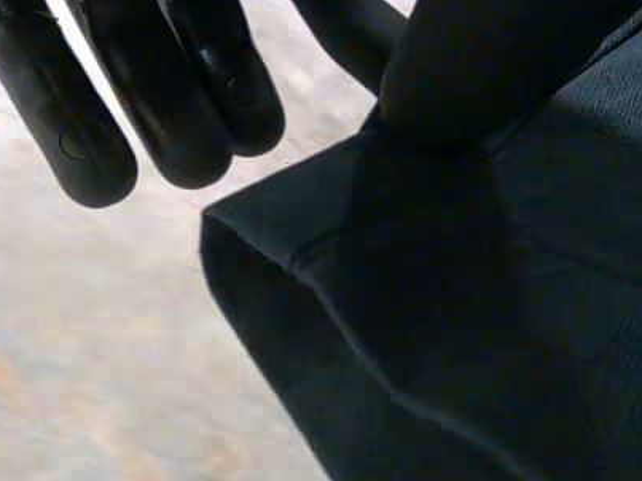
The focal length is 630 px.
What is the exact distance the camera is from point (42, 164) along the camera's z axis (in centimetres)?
57.3

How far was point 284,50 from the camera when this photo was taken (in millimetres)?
631

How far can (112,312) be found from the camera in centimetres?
54.6

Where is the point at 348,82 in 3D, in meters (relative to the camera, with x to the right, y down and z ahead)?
(0.027, -0.160, 0.627)

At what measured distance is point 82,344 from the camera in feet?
1.763

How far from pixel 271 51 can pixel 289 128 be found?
0.090 meters

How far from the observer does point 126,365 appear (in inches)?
21.14

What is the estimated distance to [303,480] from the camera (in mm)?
529

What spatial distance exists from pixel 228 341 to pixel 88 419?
13.4 cm

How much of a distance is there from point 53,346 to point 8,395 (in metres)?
0.054

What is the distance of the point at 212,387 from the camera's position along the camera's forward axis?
540mm

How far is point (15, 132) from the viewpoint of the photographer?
0.578 m

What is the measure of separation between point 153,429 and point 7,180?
0.880 ft

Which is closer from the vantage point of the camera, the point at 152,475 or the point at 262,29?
the point at 152,475

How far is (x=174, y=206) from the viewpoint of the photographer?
57.6cm

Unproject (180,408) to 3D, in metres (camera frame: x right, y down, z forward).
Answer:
(-0.120, 0.142, 0.533)

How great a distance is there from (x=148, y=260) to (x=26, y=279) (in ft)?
0.365

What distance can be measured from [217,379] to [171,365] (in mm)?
42

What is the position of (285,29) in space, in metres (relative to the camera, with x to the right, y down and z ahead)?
(-0.037, -0.220, 0.638)
